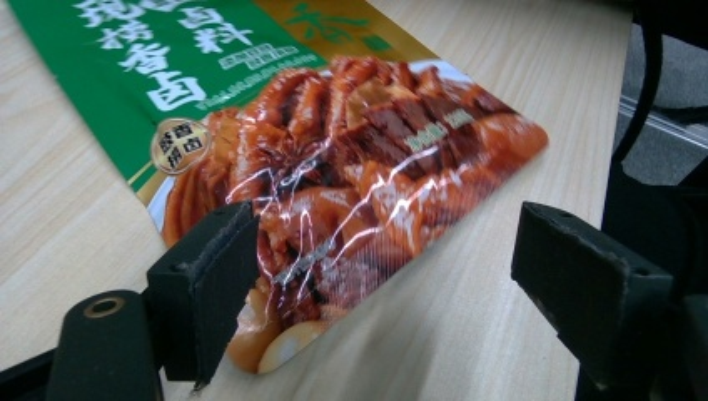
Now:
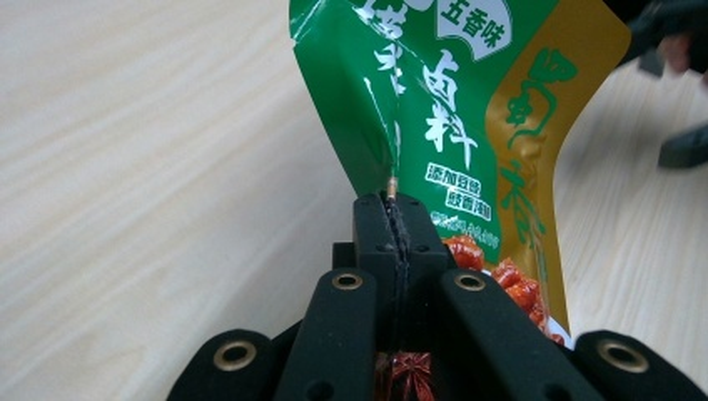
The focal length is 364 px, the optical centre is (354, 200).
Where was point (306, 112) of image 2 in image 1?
out of view
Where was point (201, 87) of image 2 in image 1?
out of view
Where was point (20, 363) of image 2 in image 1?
out of view
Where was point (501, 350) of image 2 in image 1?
on the gripper
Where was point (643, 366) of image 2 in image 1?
on the gripper
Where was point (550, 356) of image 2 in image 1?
on the gripper
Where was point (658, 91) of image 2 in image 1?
out of view
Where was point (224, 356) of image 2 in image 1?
on the gripper
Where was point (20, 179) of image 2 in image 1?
out of view
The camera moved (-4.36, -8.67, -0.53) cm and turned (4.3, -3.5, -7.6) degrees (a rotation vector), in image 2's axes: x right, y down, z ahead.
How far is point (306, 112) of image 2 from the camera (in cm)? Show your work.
Same point in image 1: out of view, so can't triangulate
Depth by eye ≈ 24.5 cm
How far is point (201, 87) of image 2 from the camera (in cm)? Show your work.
Same point in image 1: out of view, so can't triangulate
Depth by eye ≈ 24.6 cm
